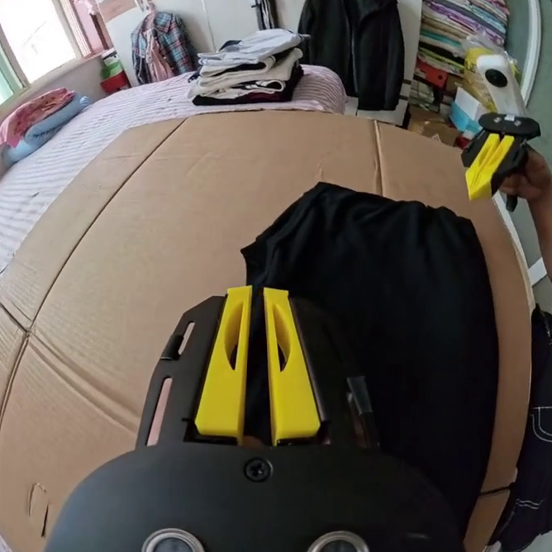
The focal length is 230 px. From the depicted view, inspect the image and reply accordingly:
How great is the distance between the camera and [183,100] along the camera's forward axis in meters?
0.767

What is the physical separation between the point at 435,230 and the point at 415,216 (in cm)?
3.4

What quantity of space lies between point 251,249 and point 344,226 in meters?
0.129

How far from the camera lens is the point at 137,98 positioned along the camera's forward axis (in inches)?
37.31

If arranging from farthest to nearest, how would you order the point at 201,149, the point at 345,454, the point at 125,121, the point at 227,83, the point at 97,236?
the point at 125,121, the point at 227,83, the point at 201,149, the point at 97,236, the point at 345,454

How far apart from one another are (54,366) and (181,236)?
0.298 meters

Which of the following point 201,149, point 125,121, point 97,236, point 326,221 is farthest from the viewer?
point 125,121

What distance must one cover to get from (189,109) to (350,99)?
1.423 m

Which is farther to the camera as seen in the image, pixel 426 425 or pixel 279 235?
pixel 279 235

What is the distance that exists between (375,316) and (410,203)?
183 millimetres

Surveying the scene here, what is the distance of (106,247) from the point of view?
13.73 inches

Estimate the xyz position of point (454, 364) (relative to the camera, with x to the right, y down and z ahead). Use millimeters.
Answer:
(213, 99, 217)

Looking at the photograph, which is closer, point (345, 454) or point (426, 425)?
point (345, 454)

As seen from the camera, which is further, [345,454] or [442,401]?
[442,401]

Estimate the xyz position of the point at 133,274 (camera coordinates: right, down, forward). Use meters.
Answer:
(-0.216, -0.004, 0.313)

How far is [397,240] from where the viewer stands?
0.293 metres

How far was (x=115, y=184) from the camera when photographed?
45.7 centimetres

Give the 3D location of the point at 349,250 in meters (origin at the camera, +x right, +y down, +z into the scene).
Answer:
(0.094, -0.032, 0.291)

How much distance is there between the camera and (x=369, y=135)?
0.466m

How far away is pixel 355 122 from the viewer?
1.642 ft

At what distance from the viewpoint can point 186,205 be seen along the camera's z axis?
1.252 feet

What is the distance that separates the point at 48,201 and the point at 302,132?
81.3 cm

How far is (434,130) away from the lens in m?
1.371
